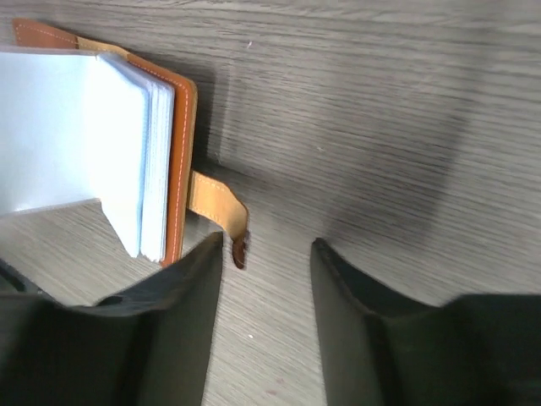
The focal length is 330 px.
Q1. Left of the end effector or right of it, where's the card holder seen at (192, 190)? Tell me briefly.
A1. Measured against the claw, the card holder seen at (192, 190) lies left.

